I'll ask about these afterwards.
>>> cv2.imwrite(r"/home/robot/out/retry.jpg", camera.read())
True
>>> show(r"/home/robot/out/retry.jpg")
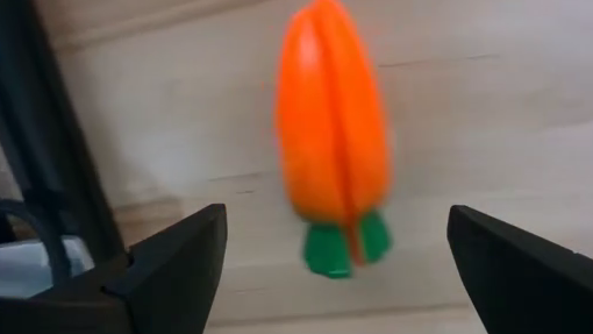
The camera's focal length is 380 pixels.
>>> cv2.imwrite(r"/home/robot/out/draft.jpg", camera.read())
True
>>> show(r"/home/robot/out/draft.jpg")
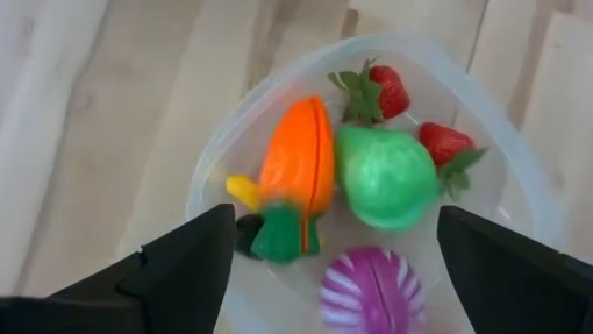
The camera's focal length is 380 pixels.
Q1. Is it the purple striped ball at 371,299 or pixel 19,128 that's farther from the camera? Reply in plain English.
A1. Of the two, the purple striped ball at 371,299 and pixel 19,128, the farther is pixel 19,128.

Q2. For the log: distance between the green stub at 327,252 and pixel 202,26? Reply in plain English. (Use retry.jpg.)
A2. A straight line from the green stub at 327,252 to pixel 202,26 would be 10.0 cm long.

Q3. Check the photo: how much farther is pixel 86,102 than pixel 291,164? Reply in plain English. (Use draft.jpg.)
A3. The distance from the camera to pixel 86,102 minus the distance to pixel 291,164 comes out to 4.2 cm.

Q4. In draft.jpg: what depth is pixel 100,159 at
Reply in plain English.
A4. The distance from the camera to pixel 100,159 is 23.6 cm.

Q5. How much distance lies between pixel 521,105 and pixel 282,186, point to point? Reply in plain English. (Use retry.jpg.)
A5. Going straight from pixel 521,105 to pixel 282,186 covers 10.3 cm.

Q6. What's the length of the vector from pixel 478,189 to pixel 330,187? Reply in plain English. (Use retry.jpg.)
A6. The 3D distance between pixel 478,189 and pixel 330,187 comes to 7.2 cm.

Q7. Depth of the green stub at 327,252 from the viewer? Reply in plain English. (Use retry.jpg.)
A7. The range from the camera to the green stub at 327,252 is 13.9 cm.

